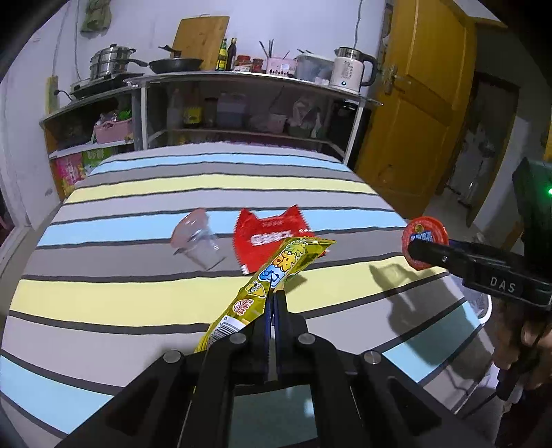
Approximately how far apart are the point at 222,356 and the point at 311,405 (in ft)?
0.322

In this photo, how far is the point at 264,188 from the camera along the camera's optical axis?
32.0 cm

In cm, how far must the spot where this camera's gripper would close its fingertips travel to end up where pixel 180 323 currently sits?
8.0

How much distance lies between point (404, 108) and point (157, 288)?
1343 millimetres

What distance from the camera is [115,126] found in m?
0.669

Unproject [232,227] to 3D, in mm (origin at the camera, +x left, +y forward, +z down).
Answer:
(47, 241, -14)

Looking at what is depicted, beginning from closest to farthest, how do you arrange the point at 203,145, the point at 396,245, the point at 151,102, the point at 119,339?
the point at 119,339 → the point at 396,245 → the point at 203,145 → the point at 151,102

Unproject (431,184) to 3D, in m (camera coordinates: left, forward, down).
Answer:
(-1.214, 1.253, -0.425)

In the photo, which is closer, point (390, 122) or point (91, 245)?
point (91, 245)

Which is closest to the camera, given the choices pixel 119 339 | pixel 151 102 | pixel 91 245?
pixel 119 339

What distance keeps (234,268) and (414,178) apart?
4.925 feet

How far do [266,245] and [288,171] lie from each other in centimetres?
21.4

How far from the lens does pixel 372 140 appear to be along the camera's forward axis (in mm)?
987

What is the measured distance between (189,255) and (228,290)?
5.6 cm

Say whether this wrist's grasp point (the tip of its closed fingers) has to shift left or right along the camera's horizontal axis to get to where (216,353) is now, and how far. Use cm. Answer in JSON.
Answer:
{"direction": "left", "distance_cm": 2.0}

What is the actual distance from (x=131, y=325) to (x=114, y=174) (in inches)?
12.18

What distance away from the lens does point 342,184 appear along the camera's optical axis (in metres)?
0.385

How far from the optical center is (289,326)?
0.284ft

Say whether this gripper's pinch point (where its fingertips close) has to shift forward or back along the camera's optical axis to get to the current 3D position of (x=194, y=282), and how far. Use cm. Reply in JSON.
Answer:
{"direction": "forward", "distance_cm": 4.7}

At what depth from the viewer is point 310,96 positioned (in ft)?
3.057

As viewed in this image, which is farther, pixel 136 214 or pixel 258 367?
pixel 136 214

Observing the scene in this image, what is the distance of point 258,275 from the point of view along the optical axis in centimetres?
11.8

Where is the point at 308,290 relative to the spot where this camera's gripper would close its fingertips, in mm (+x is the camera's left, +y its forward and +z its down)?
(-32, 61, 12)

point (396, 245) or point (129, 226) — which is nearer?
point (129, 226)

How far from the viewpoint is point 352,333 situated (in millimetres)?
162

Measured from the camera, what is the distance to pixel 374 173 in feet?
3.727

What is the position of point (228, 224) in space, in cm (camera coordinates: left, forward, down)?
(5.2, 24.3, -1.9)
